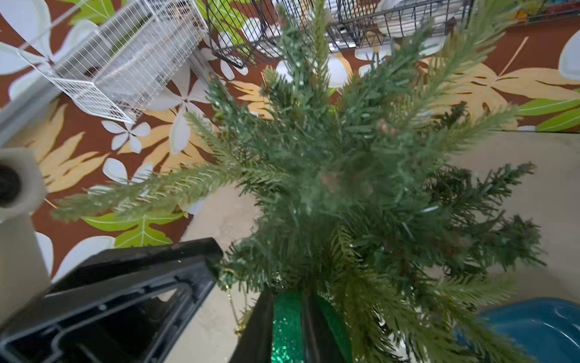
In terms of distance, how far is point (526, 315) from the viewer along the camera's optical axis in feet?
0.94

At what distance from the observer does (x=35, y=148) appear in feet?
1.30

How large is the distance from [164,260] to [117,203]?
0.05 meters

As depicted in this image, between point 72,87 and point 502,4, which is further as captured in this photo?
point 72,87

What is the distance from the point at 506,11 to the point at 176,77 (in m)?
0.68

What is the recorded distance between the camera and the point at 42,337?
3.49 inches

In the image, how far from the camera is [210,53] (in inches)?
23.78

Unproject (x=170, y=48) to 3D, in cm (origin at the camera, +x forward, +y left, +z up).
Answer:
(42.0, 23.3, 24.1)

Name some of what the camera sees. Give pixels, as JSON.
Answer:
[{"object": "glittery green ball", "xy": [286, 339]}]

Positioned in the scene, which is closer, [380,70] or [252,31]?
[380,70]

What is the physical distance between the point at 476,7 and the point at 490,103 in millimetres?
440

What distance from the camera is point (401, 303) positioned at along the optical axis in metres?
0.13

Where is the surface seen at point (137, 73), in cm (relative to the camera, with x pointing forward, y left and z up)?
(37.5, 26.7, 17.5)

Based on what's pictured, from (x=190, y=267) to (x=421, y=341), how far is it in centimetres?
12.4

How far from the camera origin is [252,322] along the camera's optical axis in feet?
0.25

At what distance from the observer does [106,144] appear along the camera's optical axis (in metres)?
0.49

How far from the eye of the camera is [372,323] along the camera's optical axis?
13.3cm

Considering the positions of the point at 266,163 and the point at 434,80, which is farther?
the point at 266,163
